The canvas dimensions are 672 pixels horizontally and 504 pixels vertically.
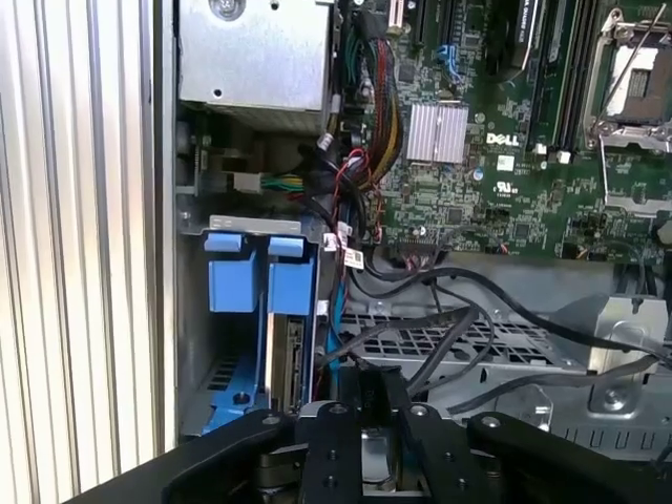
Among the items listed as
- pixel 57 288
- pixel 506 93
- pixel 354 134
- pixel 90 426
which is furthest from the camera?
pixel 90 426

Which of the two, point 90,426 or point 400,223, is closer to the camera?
point 400,223

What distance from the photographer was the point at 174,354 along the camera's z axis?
0.668 feet

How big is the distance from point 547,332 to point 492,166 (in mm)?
141

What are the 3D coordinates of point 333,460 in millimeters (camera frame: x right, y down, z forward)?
(0, 41, 85)

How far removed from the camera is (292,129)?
26.7cm

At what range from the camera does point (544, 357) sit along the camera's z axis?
0.30 m

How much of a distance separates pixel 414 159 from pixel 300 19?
173 millimetres

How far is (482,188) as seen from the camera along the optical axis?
1.100 ft

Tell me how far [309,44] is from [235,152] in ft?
0.30

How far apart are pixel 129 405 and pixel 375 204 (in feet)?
0.95

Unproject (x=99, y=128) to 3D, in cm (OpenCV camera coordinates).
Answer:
(-19.2, -10.5, 33.5)

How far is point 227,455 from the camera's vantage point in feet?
0.29

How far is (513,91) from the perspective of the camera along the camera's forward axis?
1.048 feet

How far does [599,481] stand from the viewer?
0.248ft

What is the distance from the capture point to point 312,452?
8.8 cm

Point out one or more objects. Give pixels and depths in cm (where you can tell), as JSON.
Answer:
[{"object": "perforated cage", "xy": [473, 341], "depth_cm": 31.4}, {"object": "disk", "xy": [287, 356], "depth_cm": 22.0}, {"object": "black wire", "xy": [431, 363]}]

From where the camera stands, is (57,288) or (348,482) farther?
(57,288)
